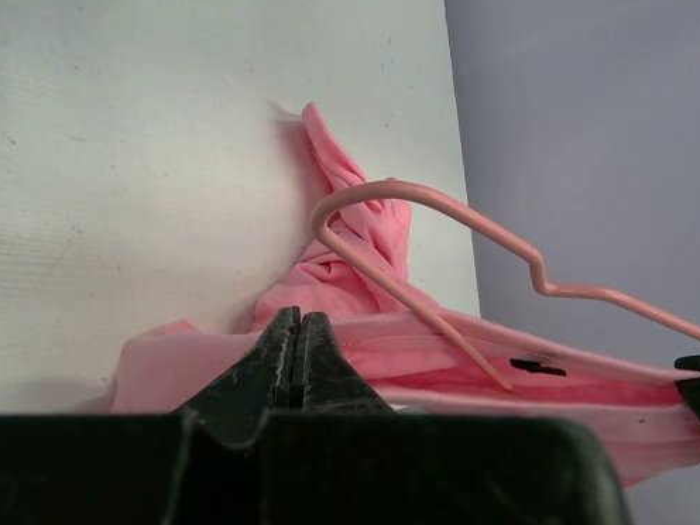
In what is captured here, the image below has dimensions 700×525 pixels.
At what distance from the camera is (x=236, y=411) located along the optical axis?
0.265 feet

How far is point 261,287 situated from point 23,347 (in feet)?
0.589

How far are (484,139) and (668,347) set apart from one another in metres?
0.368

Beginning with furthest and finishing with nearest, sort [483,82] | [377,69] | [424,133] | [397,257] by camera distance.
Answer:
1. [483,82]
2. [424,133]
3. [377,69]
4. [397,257]

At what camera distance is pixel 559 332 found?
2.478 feet

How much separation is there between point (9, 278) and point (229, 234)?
15.7cm

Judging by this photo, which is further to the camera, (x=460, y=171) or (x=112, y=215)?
(x=460, y=171)

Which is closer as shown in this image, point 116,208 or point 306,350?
point 306,350

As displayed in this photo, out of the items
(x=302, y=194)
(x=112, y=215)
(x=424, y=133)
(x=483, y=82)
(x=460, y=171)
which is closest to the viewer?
(x=112, y=215)

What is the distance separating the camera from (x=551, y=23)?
775mm

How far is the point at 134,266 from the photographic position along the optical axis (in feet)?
1.105

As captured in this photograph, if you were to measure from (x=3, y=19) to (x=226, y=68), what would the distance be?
6.43 inches

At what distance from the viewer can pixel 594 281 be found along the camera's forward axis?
0.736 m

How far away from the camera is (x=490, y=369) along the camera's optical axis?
24.4cm

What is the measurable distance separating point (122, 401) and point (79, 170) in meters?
0.135

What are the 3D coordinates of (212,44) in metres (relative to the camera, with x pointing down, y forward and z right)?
(-0.165, 0.412, -0.104)

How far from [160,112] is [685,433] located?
357 millimetres

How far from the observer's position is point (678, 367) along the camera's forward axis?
26.0cm

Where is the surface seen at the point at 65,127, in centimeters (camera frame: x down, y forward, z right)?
(-7.8, 31.1, -16.4)

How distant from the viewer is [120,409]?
0.302 m

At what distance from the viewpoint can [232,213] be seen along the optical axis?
0.409 m

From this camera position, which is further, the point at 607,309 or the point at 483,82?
the point at 483,82

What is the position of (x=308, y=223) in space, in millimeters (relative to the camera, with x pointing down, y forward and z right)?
(-34, 479, -36)
